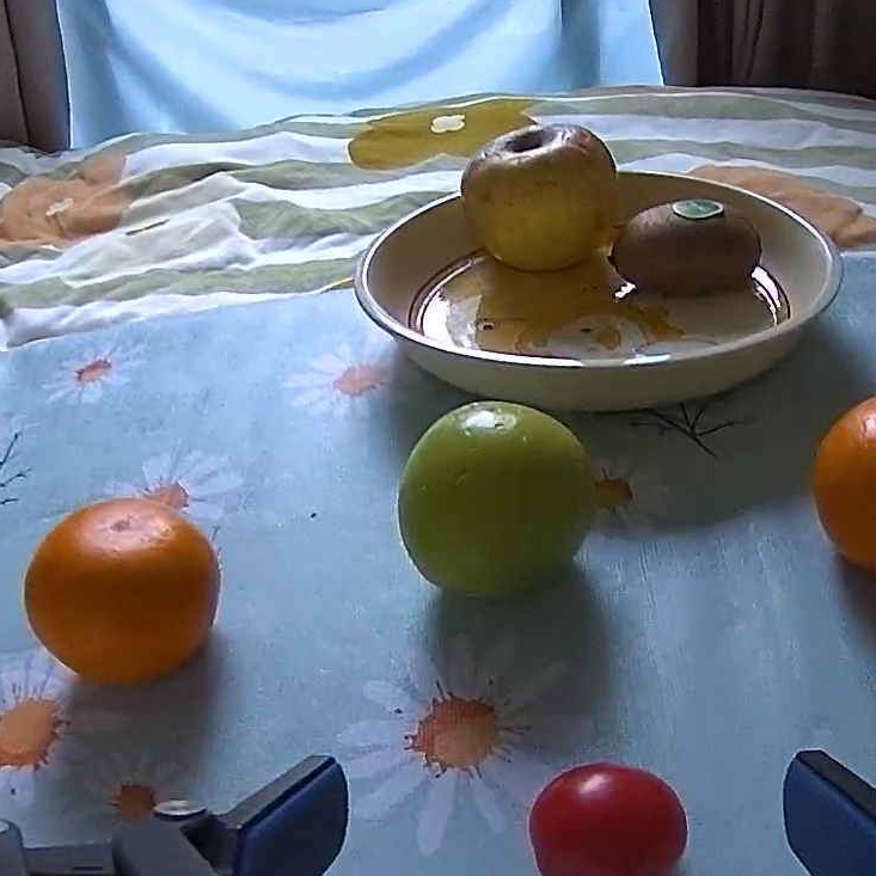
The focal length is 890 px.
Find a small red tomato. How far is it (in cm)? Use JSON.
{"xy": [606, 828], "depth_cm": 17.9}
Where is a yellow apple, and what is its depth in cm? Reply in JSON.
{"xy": [538, 197], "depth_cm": 35.3}
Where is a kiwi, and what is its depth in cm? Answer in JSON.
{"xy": [687, 249], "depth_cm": 35.3}
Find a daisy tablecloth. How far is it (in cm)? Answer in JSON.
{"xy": [700, 647], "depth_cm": 24.2}
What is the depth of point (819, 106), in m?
1.21
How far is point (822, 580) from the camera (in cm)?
25.7
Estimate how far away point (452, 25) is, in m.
1.40
